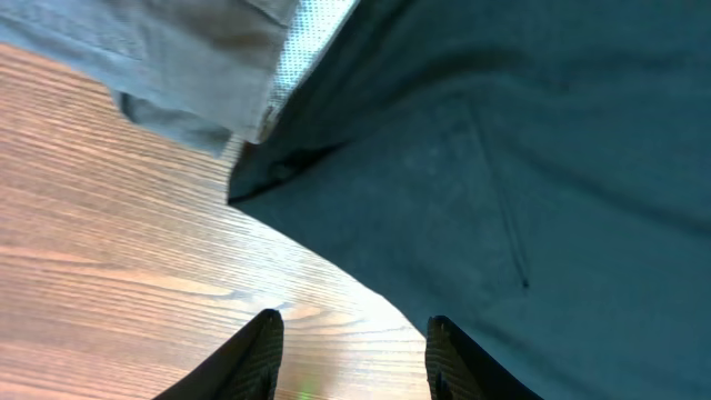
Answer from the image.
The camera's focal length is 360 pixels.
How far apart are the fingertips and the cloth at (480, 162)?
Looks like 14.2 centimeters.

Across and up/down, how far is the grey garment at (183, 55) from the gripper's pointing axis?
Move the gripper 5.5 centimeters to the left and 6.4 centimeters up.

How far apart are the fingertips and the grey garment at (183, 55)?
Looks like 10.0 centimeters.

